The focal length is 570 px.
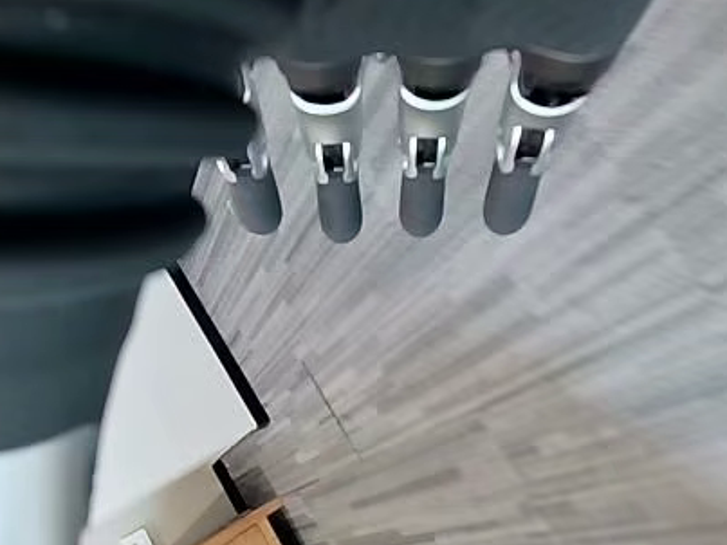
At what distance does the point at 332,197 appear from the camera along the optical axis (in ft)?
0.568

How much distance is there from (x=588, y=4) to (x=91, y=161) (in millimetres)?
74

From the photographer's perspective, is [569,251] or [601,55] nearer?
[601,55]

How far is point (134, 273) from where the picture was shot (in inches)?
3.86

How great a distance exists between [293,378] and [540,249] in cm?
76.9

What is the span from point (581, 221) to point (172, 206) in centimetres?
72.6

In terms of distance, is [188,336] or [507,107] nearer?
[507,107]

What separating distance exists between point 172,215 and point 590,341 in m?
0.781

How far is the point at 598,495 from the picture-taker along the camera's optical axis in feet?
2.793

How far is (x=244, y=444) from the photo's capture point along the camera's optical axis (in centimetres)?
171.3

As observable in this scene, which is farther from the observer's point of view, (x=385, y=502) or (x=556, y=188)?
(x=385, y=502)

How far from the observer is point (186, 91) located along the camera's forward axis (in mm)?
70

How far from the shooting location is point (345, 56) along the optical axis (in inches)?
3.49

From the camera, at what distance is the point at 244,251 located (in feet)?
4.484

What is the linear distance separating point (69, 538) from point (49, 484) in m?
0.022

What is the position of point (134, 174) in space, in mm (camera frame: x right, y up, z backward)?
(-33, 14, -84)

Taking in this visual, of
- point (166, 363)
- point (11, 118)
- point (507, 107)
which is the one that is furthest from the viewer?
point (166, 363)

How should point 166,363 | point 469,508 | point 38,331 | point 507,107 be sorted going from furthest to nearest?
1. point 166,363
2. point 469,508
3. point 507,107
4. point 38,331

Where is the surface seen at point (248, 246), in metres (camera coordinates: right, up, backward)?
(-0.272, 0.060, -1.342)

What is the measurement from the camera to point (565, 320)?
811 millimetres

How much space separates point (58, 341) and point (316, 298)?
3.653ft

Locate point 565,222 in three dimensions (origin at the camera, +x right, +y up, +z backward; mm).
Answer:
(267, 64, -772)

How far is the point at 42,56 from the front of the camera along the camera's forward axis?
0.218ft
